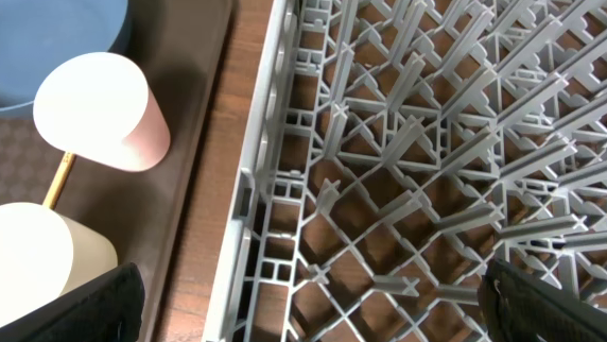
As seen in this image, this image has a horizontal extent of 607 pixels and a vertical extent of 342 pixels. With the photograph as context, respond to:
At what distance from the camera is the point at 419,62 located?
0.250 metres

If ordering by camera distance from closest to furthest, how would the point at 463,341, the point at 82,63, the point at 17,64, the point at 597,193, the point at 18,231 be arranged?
the point at 18,231 < the point at 82,63 < the point at 463,341 < the point at 597,193 < the point at 17,64

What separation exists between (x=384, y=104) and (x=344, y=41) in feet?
0.232

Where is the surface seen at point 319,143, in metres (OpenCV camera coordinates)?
(0.015, -0.025, 0.315)

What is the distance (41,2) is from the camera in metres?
0.355

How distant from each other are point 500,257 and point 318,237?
0.504 ft

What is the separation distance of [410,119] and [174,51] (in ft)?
0.810

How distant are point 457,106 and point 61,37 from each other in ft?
1.291

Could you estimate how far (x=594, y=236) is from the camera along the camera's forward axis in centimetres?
26.0

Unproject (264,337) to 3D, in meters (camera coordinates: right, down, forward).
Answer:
(-0.030, 0.131, 0.272)

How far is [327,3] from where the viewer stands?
358mm

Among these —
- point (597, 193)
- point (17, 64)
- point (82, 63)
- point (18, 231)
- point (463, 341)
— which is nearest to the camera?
point (18, 231)

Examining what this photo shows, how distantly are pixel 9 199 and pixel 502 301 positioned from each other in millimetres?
374

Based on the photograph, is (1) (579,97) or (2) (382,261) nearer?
(2) (382,261)

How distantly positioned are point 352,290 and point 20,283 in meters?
0.227

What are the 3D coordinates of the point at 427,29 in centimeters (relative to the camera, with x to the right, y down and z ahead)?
(13.2, -15.1, 36.3)

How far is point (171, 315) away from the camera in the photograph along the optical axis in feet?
0.912

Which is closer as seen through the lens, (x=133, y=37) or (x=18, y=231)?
(x=18, y=231)

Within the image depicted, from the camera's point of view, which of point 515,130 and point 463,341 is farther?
point 515,130

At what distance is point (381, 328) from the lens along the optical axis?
0.922 feet

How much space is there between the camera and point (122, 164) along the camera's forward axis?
27.8 centimetres

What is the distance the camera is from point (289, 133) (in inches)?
12.62

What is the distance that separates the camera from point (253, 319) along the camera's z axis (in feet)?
0.903
